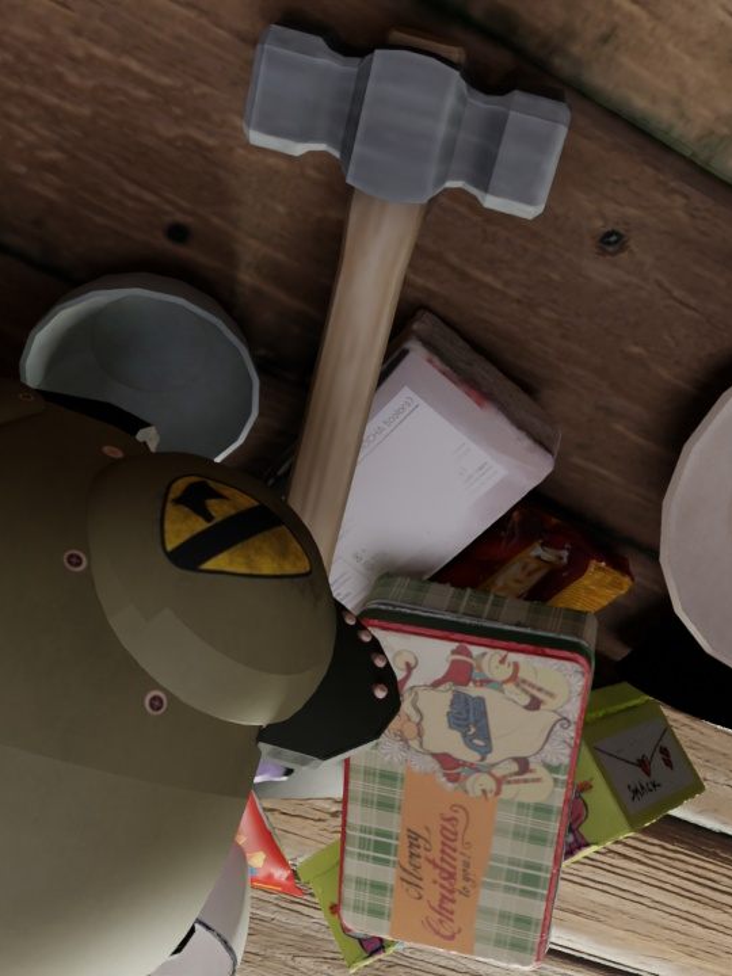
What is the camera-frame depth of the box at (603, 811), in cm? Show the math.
Opposite edges: (328, 927), (673, 729)
Actual span parallel to the image plane ≈ 23.9 cm
Apparent span = √((673 − 328)² + (927 − 729)²) = 398 px
Focal length ≈ 1240 px
Depth = focal length × actual span ÷ apparent span = 1240 × 23.9 ÷ 398 = 74.5 cm
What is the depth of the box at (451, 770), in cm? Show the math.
Opposite edges: (484, 592), (423, 946)
Actual span parallel to the image plane ≈ 17.9 cm
Apparent span = √((484 − 423)² + (946 − 592)²) = 359 px
Depth = focal length × actual span ÷ apparent span = 1240 × 17.9 ÷ 359 = 61.8 cm
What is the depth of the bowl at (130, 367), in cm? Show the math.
Opposite edges: (41, 319), (254, 424)
Actual span parallel to the image plane ≈ 10.9 cm
Apparent span = √((254 − 41)² + (424 − 319)²) = 237 px
Depth = focal length × actual span ÷ apparent span = 1240 × 10.9 ÷ 237 = 57.0 cm
